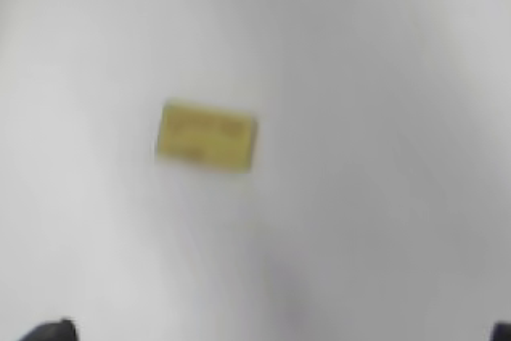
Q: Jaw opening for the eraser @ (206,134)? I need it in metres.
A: 0.02 metres.
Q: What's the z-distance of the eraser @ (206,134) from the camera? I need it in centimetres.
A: 27 centimetres.
